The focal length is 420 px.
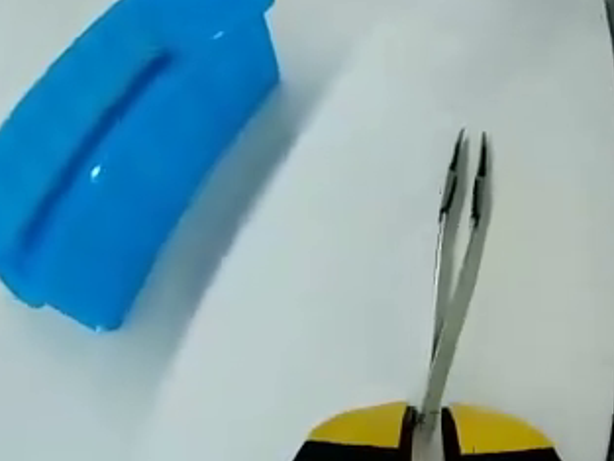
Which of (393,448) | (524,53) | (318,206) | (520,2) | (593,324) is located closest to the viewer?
(393,448)

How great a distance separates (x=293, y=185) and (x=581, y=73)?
0.164 meters

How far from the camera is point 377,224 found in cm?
15.8

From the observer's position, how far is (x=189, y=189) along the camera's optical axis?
18.0 centimetres

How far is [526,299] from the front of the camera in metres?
0.129

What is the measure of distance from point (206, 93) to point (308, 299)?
0.095m

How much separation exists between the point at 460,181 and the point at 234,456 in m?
0.137

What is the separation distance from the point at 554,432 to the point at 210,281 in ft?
0.449

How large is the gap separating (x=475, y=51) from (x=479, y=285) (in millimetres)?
136

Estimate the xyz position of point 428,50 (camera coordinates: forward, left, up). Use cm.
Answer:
(20.4, -6.2, 9.9)

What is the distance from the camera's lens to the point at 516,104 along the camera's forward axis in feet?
0.565

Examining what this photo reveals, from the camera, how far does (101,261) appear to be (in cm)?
14.4

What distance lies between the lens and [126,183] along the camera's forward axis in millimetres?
145

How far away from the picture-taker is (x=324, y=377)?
13.5 cm

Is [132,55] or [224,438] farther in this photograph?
[132,55]

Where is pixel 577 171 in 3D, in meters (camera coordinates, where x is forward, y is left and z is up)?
(0.148, -0.114, 0.025)

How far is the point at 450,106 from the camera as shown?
18.0cm

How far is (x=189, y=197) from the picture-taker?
0.182m

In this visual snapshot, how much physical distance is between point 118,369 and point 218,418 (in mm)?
51

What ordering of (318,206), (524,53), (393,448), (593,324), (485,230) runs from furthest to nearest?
(524,53) > (318,206) > (485,230) > (593,324) > (393,448)

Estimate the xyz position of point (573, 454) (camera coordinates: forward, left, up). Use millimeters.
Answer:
(99, -79, -76)

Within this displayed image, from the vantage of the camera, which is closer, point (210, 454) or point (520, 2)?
point (210, 454)
